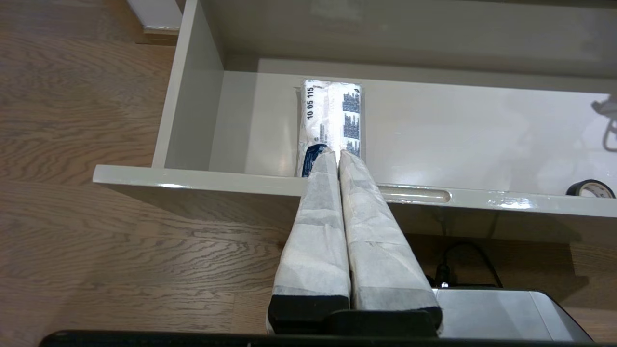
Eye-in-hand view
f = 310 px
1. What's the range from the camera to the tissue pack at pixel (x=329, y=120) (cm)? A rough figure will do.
51 cm
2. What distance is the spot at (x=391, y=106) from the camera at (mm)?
564 mm
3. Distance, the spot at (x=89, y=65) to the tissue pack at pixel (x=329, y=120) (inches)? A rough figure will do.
39 in
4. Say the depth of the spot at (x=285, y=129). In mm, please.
547 mm
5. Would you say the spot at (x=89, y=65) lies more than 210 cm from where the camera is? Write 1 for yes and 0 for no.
0
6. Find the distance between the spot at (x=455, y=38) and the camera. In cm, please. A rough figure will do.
50 cm
